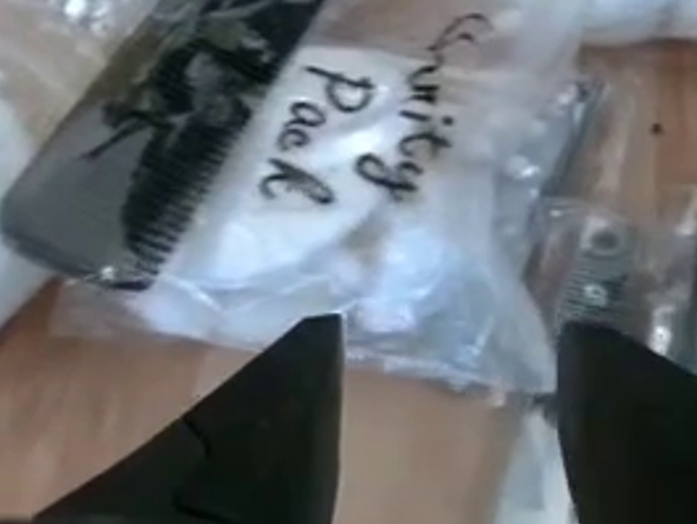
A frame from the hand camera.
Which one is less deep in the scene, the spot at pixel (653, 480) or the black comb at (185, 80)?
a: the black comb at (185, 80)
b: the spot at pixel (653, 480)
b
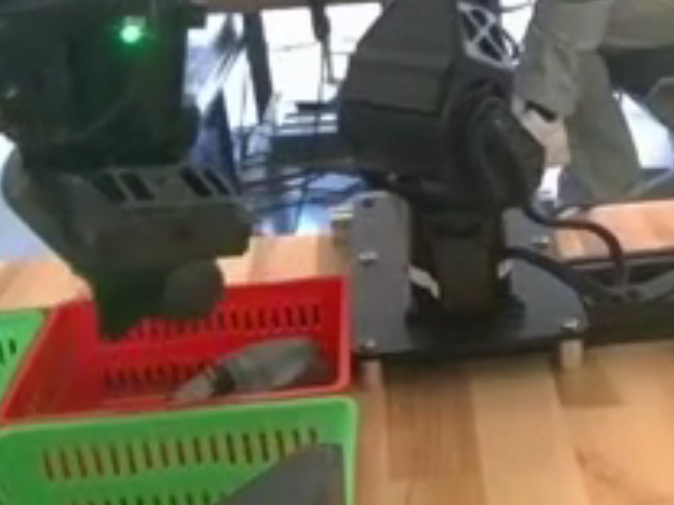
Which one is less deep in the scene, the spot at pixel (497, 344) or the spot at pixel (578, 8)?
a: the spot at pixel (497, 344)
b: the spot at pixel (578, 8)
a
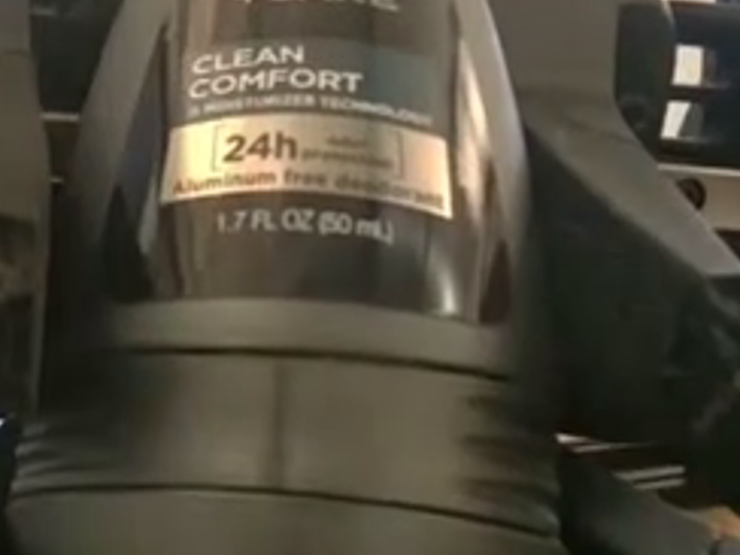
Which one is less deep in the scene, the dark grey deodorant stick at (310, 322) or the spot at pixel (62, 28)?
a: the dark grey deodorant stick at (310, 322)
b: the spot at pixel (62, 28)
a
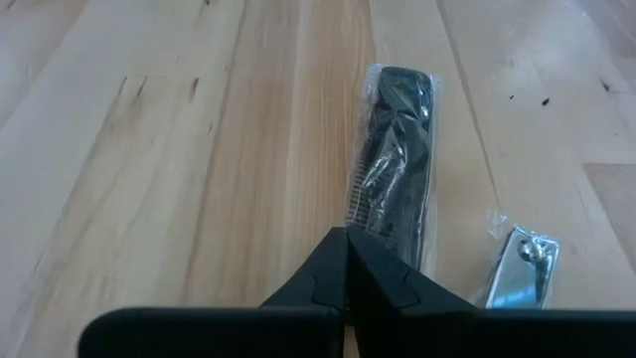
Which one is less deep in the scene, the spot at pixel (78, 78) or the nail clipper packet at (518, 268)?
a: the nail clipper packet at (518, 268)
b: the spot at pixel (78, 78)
a
